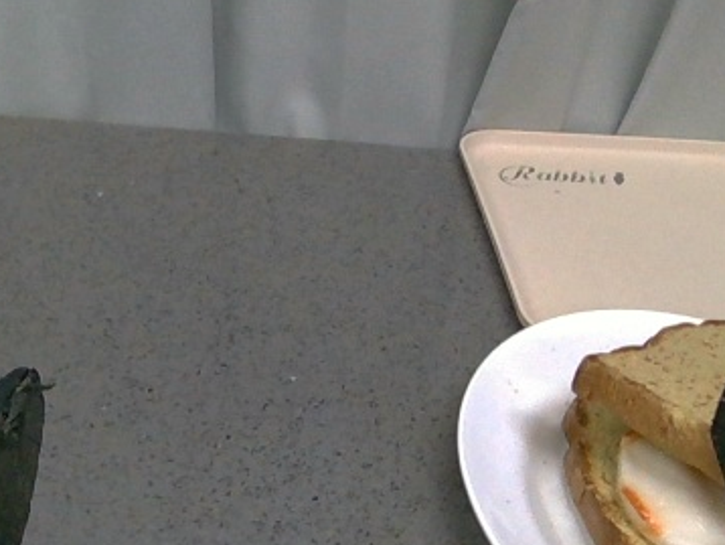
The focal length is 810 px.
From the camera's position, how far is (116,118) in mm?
658

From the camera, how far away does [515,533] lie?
329 mm

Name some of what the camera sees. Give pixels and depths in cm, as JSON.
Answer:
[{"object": "plate", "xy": [513, 462], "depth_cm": 37.1}]

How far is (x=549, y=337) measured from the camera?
1.406ft

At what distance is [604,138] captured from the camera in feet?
2.25

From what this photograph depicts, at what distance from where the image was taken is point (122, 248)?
1.695 ft

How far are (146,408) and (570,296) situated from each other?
10.77 inches

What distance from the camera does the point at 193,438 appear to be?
38.7 cm

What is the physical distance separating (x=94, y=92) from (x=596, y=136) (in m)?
0.42

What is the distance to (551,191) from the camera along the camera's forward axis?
62.8cm

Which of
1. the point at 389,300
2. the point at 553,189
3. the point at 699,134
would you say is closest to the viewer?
the point at 389,300

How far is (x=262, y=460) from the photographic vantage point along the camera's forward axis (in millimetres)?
381

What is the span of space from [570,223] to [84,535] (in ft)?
1.31

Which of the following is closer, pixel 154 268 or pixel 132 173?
pixel 154 268

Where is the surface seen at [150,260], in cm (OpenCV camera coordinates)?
(-13.6, -0.8, 50.9)

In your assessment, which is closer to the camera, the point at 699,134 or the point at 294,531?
the point at 294,531

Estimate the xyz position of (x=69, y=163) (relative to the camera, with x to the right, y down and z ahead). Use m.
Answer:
(-0.225, -0.084, 0.602)

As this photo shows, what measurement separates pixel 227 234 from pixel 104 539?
251 mm
